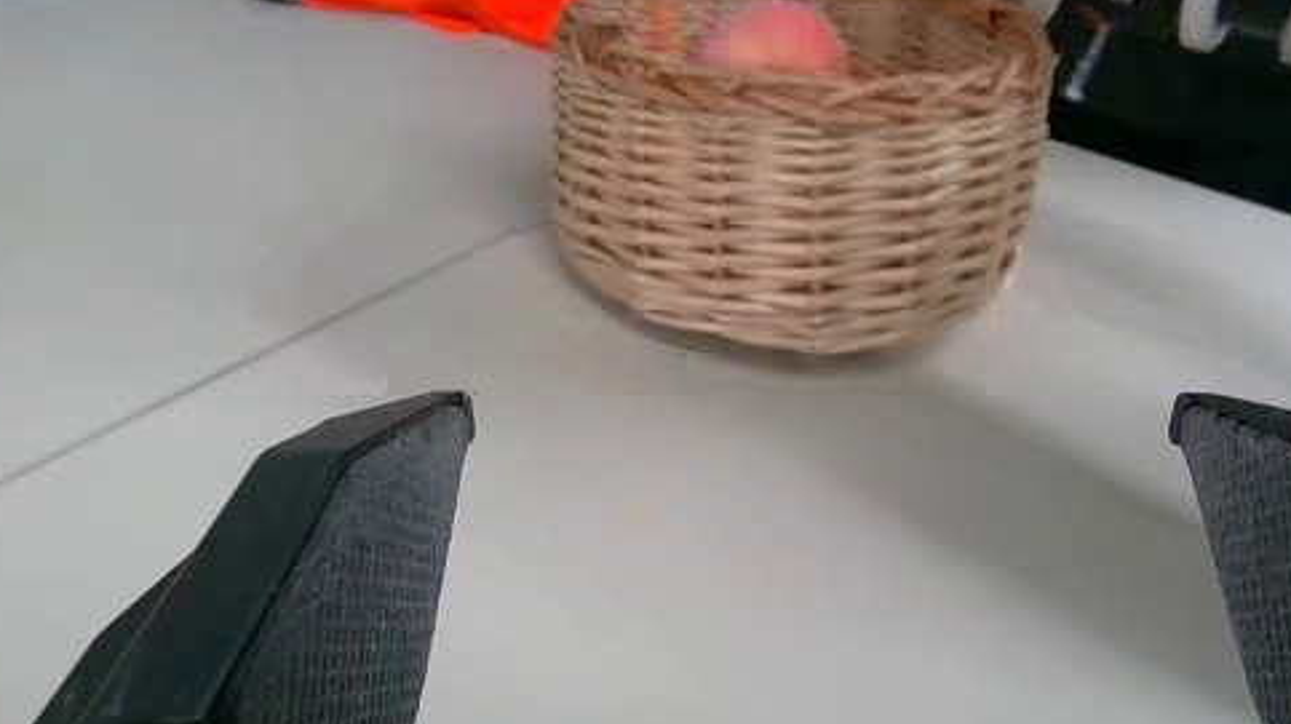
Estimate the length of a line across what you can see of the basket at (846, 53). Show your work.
Real span ≈ 17.8 cm
Opposite edges: (578, 4), (1049, 90)
Apparent span = √((1049 - 578)² + (90 - 4)²) = 479 px
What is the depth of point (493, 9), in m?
0.70
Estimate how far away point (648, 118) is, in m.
0.34
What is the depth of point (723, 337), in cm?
37.2
